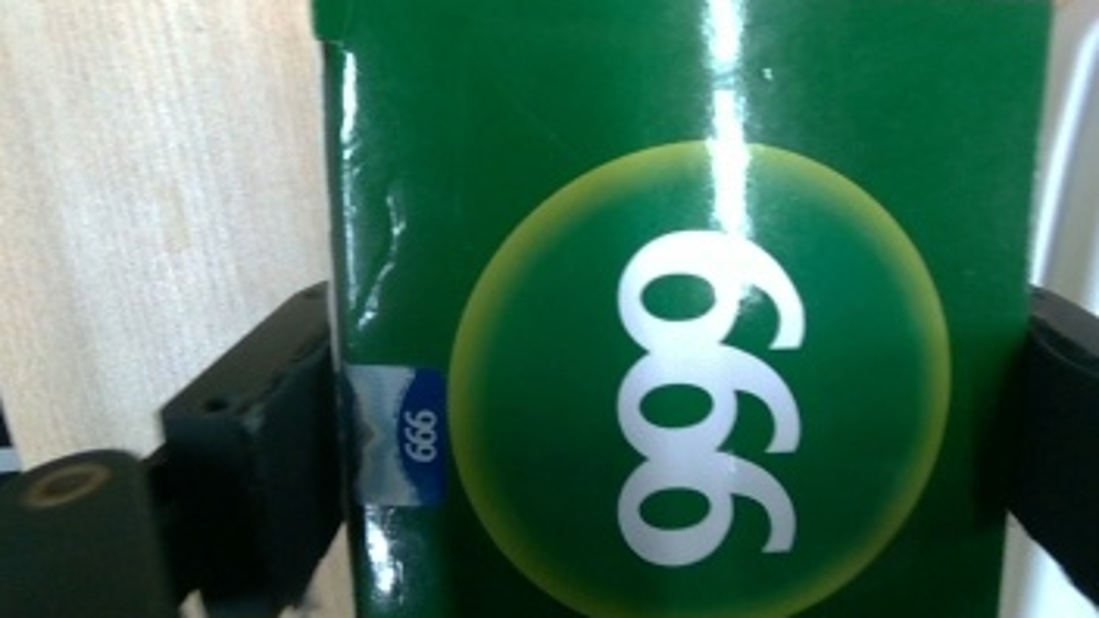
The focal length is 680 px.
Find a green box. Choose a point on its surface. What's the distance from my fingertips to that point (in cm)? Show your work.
Where the fingertips would meet: pixel (664, 307), depth ~ 11.2 cm
Green box: pixel (682, 182), depth ~ 6.0 cm
Forward = object depth - fingertip depth = 6.0 - 11.2 = -5.2 cm
Right of the fingertips ~ -0.3 cm
Down from the fingertips ~ -1.4 cm
Straight-line distance = sqrt(forward**2 + right**2 + down**2) = sqrt((-5.2)**2 + (-0.3)**2 + (-1.4)**2) = 5.4 cm
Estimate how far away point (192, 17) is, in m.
0.131
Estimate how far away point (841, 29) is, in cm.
6.3
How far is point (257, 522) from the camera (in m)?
0.063
